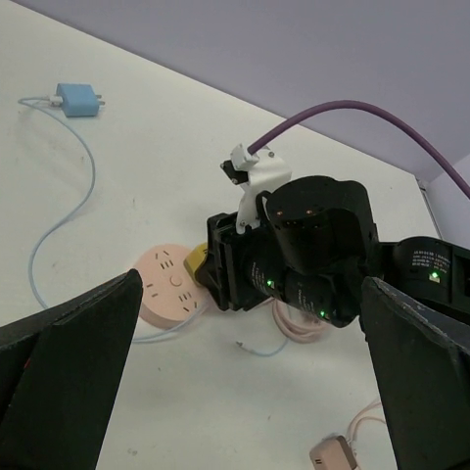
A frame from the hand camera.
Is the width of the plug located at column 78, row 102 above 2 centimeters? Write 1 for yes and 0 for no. 1
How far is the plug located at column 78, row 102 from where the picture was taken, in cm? 51.7
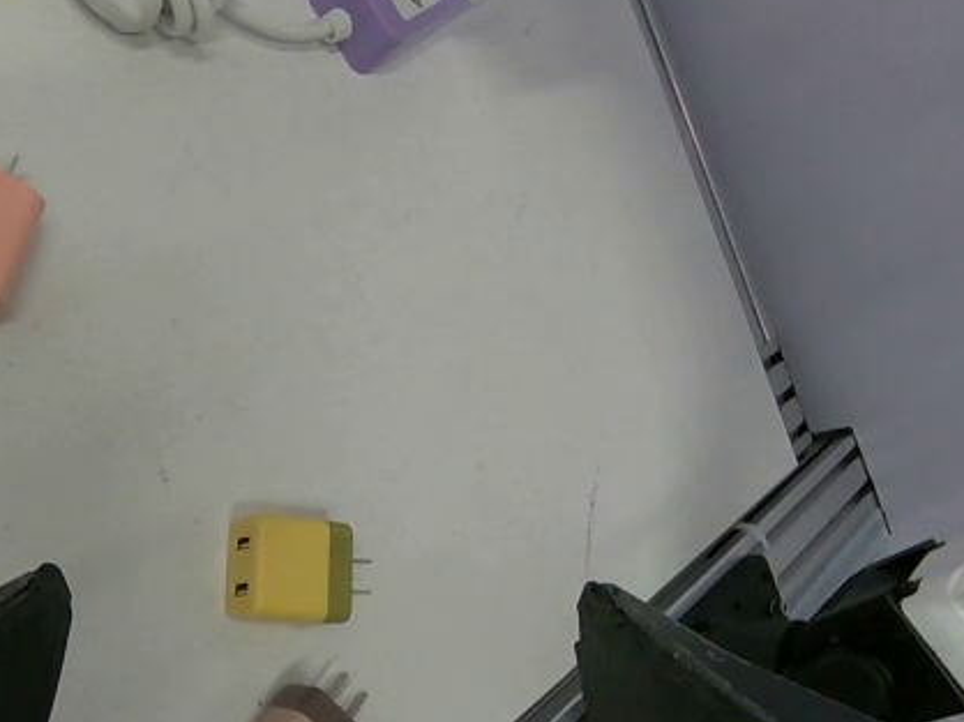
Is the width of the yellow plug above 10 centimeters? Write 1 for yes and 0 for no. 0
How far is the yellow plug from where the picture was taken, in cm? 35.3
